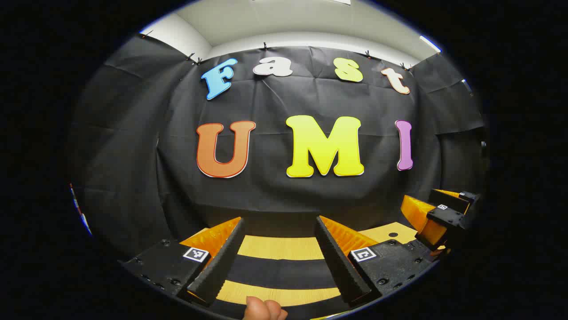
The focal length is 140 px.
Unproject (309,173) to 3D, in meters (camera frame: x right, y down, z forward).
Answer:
(0.119, 0.051, 0.616)

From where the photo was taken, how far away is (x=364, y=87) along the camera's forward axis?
618 mm

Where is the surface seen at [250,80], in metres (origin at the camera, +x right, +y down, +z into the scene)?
(-0.185, -0.535, 0.670)

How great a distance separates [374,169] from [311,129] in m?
0.37

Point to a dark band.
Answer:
(279, 271)

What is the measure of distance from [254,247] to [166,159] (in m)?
0.72

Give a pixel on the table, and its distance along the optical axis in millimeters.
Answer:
(279, 248), 583 millimeters

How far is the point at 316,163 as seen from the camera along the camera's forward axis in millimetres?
619

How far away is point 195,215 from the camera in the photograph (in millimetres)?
612

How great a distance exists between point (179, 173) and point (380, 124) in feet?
3.56

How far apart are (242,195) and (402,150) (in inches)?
32.18

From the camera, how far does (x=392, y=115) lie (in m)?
0.55

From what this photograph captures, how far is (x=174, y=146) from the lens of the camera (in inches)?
24.63

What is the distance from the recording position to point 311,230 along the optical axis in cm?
63.7

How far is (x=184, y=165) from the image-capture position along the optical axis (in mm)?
623

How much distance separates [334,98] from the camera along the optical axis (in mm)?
661

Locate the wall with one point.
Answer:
(284, 195)
